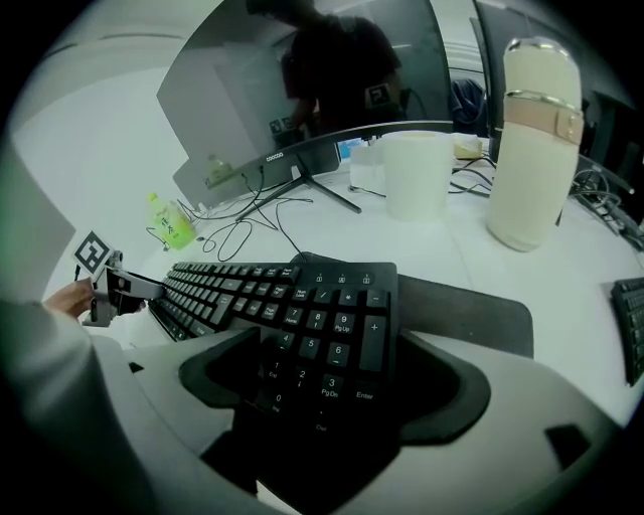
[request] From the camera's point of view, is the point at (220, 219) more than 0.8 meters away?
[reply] No
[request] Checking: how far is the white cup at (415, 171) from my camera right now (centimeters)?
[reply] Maybe 13.4 centimeters.
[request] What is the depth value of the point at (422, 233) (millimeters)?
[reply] Close to 166 millimeters.
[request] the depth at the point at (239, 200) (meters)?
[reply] The camera is 0.528 meters from the point at (239, 200).
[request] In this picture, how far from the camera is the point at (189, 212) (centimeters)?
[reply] About 65.8 centimeters from the camera.
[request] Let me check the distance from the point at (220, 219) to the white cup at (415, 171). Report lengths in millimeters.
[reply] Looks like 533 millimeters.
